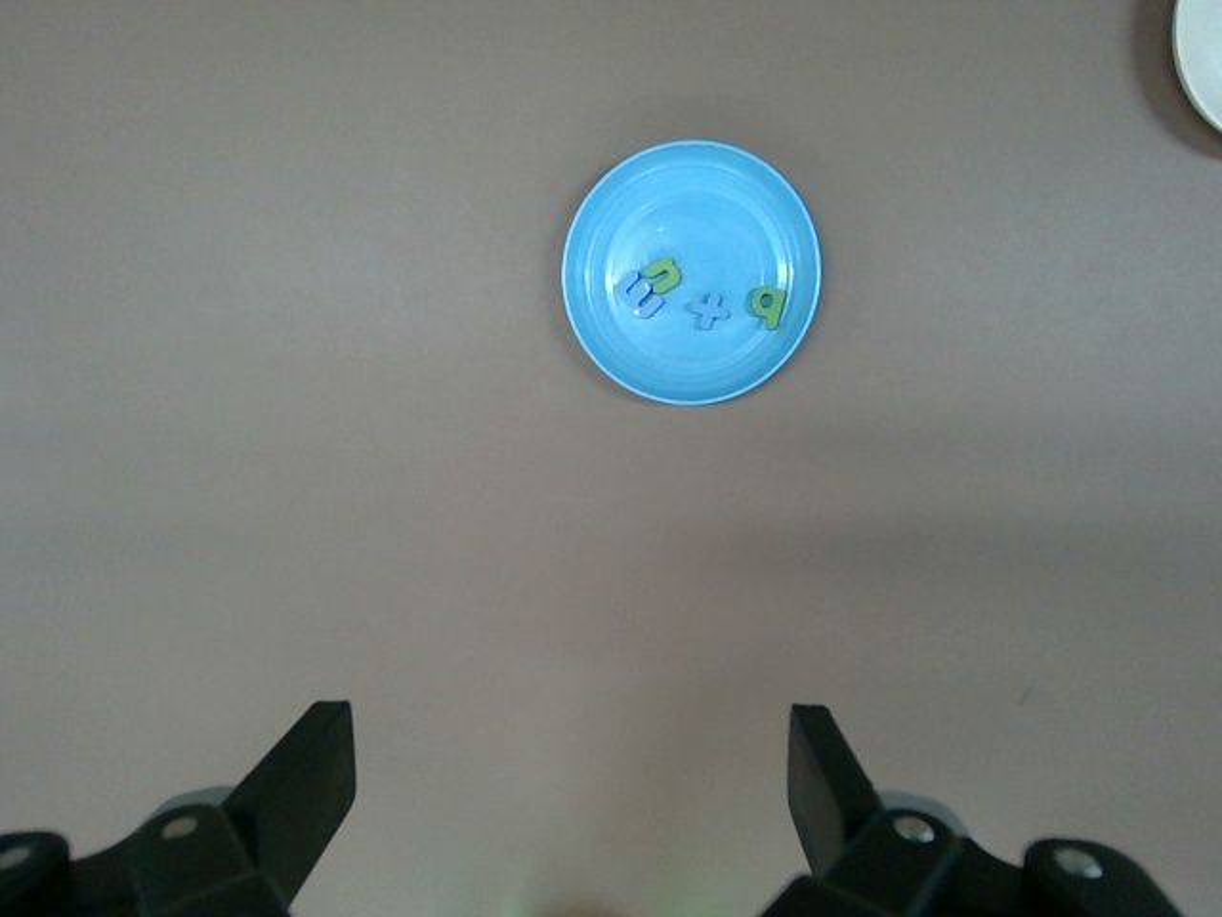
Query: Measured side to side, is the blue plate @ (690, 193) larger than 0.12 metres? Return JSON.
Result: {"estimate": true}
